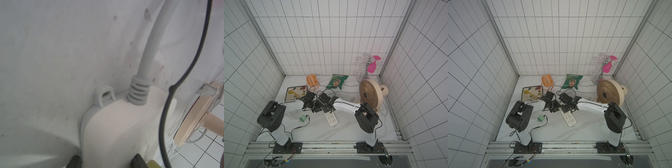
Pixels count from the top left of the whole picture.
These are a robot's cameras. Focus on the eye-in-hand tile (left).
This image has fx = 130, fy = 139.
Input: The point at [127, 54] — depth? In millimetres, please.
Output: Looks like 76 mm.
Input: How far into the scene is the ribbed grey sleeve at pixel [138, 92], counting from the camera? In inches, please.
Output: Looks like 3.0 in.
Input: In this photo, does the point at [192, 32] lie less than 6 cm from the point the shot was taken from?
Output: nope
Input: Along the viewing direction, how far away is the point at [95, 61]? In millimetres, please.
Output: 63 mm from the camera.
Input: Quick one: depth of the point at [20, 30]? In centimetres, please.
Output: That's 3.8 cm.
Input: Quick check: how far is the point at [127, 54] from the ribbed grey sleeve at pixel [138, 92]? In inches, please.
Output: Approximately 0.9 in.
